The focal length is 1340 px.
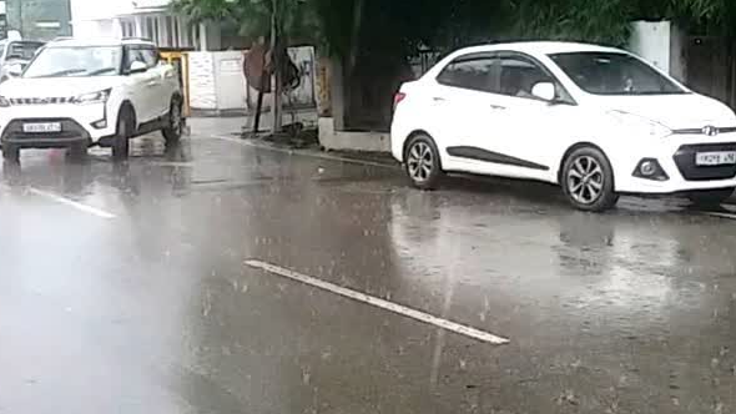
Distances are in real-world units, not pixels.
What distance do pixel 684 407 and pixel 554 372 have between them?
0.82 metres

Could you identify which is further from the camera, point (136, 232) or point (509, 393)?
point (136, 232)

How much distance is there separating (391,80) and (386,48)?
58 centimetres

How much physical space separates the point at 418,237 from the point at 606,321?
11.6 feet

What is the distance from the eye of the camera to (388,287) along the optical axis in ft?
30.5

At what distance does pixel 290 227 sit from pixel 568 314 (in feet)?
14.4

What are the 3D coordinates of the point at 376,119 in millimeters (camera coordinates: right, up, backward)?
(126, 1408, -21428)

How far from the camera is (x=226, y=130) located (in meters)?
25.6

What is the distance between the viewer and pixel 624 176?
1251 centimetres

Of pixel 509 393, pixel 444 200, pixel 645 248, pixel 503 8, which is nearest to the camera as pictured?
pixel 509 393

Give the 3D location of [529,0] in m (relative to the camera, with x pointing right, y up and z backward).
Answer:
(2.10, 2.68, -17.50)

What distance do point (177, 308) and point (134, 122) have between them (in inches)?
452

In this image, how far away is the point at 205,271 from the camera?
32.8ft

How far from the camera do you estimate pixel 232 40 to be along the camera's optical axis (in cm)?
3429

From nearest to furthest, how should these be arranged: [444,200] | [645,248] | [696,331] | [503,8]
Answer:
[696,331], [645,248], [444,200], [503,8]

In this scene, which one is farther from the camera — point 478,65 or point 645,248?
point 478,65

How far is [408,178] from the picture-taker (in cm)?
1587

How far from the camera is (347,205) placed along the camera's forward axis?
45.4 ft

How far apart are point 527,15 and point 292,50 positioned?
1195cm

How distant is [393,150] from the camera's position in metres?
15.5

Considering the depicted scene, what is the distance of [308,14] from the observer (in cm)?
2127

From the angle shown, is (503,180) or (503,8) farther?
(503,8)

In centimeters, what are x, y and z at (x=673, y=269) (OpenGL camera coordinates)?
(222, -46, -986)
